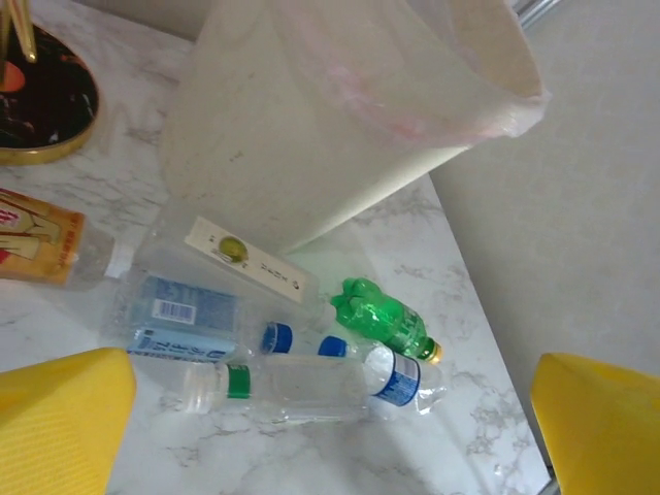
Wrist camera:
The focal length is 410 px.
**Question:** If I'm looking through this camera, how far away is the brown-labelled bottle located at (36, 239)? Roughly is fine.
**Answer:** Close to 28 cm.

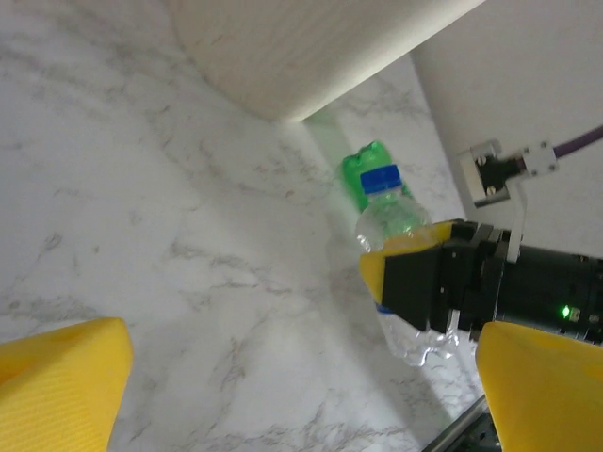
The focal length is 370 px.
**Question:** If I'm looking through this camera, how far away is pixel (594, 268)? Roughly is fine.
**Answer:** Close to 22 cm.

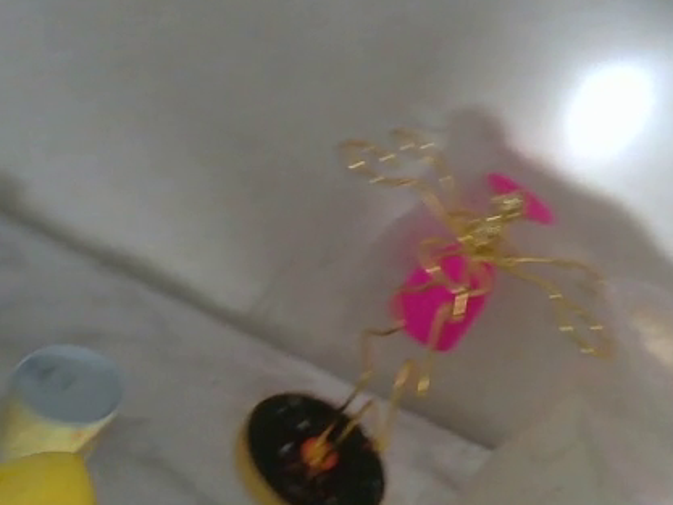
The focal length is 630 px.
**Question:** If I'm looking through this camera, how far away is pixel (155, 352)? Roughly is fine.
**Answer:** Close to 64 cm.

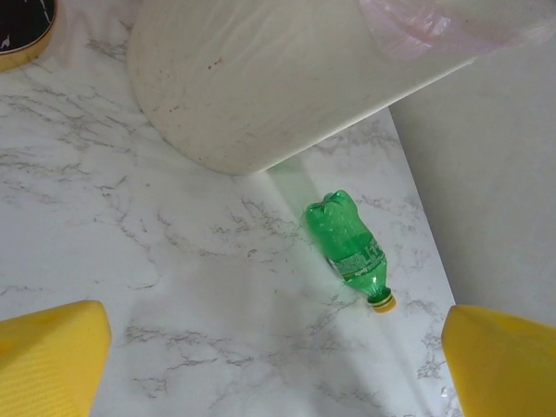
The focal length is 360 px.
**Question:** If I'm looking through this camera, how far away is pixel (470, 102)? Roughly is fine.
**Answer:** Close to 66 cm.

